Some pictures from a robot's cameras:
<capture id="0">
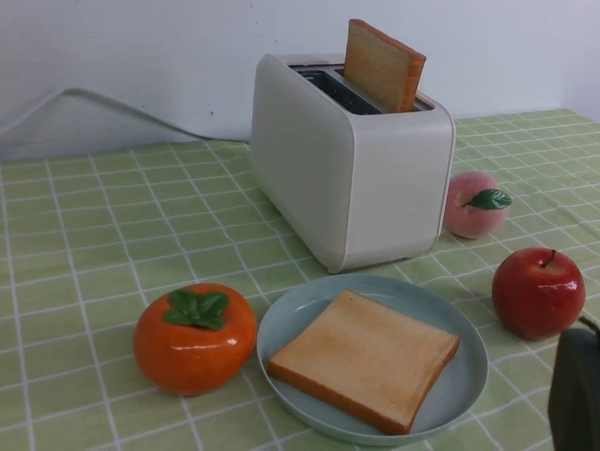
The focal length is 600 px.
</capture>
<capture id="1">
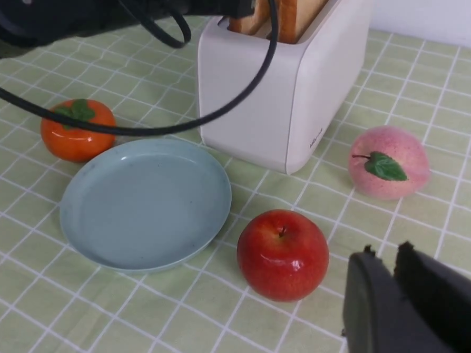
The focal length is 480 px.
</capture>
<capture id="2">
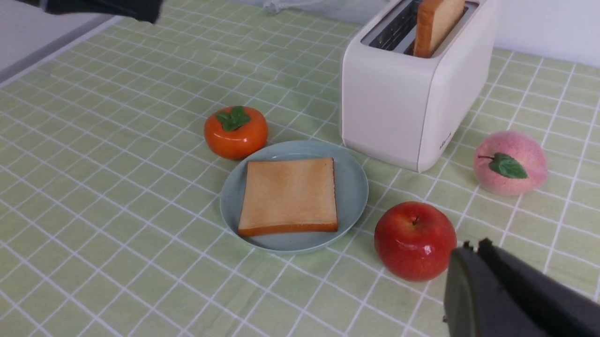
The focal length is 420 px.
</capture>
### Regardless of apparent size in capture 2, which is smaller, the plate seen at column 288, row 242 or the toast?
the toast

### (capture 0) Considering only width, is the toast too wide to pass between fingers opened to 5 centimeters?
yep

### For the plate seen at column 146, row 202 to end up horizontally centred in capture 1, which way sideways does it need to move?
right

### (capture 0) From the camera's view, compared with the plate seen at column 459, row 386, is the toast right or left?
left

